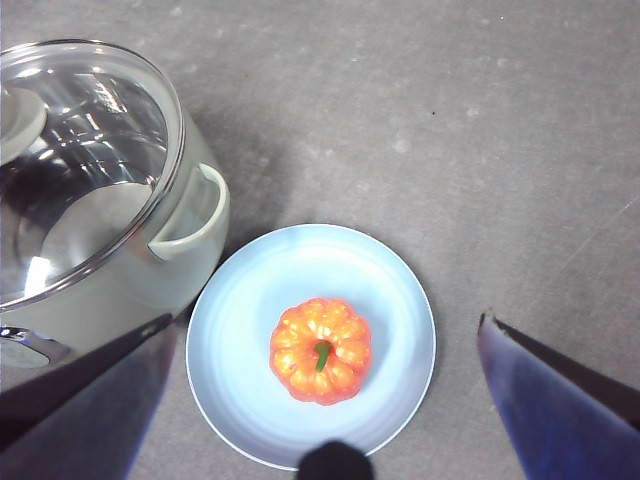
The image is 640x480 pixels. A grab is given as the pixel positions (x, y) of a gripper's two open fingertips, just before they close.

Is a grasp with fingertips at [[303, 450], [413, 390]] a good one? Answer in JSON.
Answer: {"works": false, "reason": "misses"}

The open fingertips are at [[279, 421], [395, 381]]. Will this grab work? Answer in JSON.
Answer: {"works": false, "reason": "slips"}

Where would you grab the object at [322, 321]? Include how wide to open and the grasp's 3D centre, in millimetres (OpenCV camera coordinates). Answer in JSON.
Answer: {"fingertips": [[268, 378], [375, 331]], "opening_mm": 90, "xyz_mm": [-4, 90, 350]}

